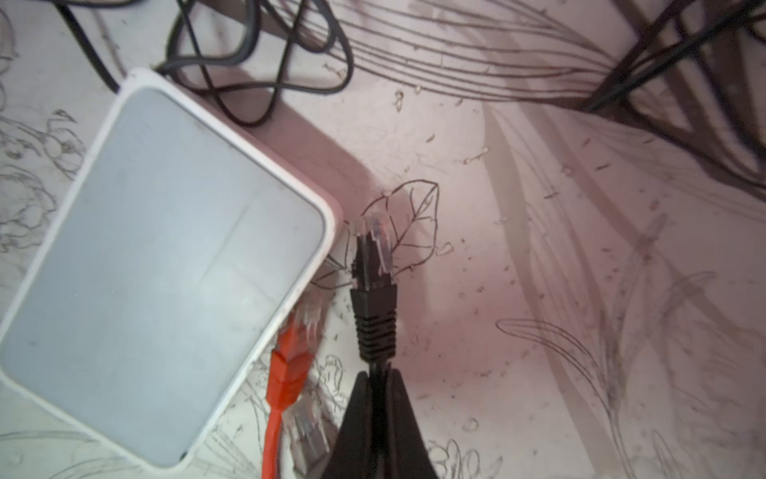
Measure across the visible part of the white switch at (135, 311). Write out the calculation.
Physical size ≈ 10.4 cm
Endpoints: (66, 422), (246, 135)
Size in pixels = sqrt((246 - 66)^2 + (422 - 135)^2) = 339 px
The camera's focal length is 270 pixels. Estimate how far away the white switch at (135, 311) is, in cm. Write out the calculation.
Depth = focal length * physical size / size in pixels = 270 * 10.4 / 339 = 8.3 cm
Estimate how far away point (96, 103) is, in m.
0.094
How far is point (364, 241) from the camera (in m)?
0.084
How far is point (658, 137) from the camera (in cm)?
9.7
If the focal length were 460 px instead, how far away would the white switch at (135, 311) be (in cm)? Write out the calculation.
Depth = focal length * physical size / size in pixels = 460 * 10.4 / 339 = 14.1 cm
